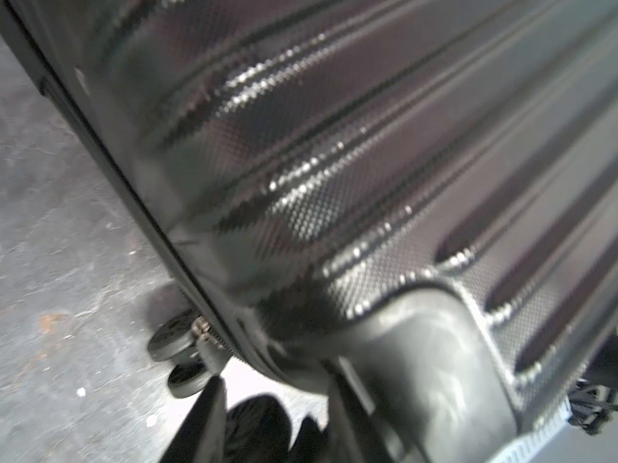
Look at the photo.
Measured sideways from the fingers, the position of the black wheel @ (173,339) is 7.6 cm left.
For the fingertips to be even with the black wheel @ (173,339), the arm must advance 11.1 cm.
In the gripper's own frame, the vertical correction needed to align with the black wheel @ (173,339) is 9.3 cm down.
